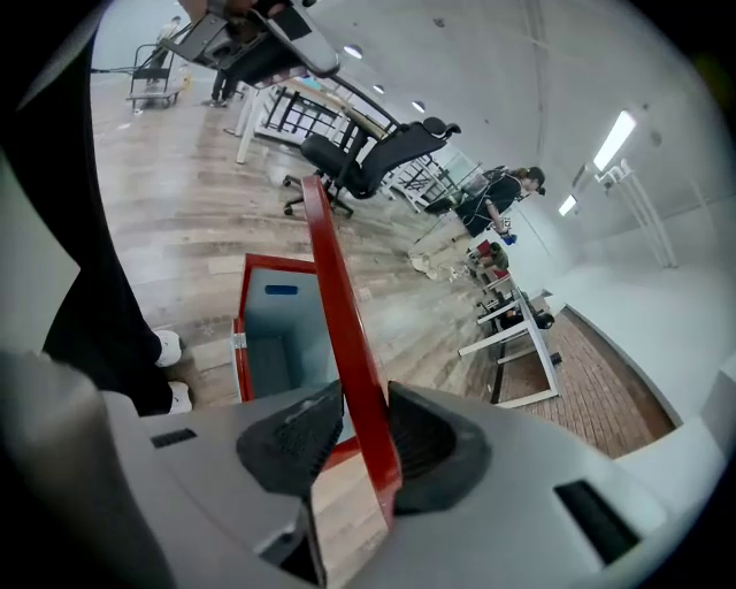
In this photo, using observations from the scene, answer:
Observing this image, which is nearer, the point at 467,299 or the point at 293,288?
the point at 293,288

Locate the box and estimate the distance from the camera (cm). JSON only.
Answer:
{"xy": [275, 338], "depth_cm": 66.4}

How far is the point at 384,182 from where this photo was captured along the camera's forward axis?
111.66 inches

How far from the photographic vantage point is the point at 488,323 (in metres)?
2.711

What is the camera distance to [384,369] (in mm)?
949

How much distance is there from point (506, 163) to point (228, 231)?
6889mm

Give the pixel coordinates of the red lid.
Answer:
[328,265]

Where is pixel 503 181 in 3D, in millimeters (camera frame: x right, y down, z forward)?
(1116, -950, 1037)

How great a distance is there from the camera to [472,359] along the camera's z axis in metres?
1.698

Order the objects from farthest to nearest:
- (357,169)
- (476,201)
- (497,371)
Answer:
(497,371)
(476,201)
(357,169)

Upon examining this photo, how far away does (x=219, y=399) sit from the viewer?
1.484 feet

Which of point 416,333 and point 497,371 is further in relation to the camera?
point 497,371

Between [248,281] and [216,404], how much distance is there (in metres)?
0.528

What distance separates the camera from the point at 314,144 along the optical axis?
0.820m

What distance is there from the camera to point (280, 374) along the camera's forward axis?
60.3 cm

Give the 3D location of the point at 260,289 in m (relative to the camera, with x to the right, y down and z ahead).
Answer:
(-0.217, -0.019, 0.330)

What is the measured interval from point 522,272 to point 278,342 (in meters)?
6.056

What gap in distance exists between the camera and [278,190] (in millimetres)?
1149

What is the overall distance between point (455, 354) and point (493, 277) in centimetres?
431.8
